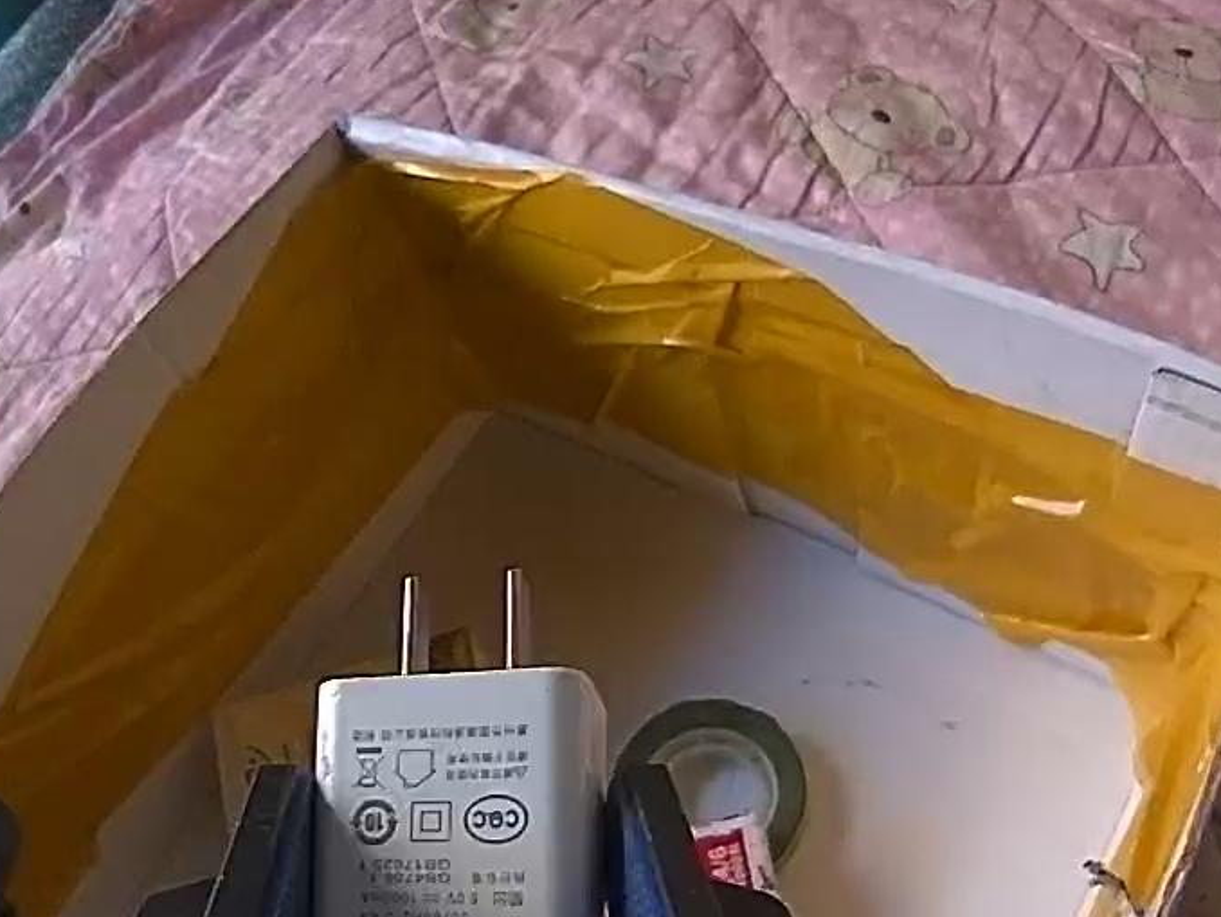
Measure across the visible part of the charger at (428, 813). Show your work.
Actual size ≈ 3.0 cm
Edge pixels: (320, 810), (599, 818)
Size in the image = √((599 - 320)² + (818 - 810)²) = 279 px
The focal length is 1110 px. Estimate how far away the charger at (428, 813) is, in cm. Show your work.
Depth = focal length · actual size / size in the image = 1110 · 3.0 / 279 = 11.9 cm
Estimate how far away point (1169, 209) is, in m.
0.296
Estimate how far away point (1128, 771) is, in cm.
22.6
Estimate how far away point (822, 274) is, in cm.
19.5
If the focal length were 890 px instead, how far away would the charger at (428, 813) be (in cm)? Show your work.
Depth = focal length · actual size / size in the image = 890 · 3.0 / 279 = 9.6 cm
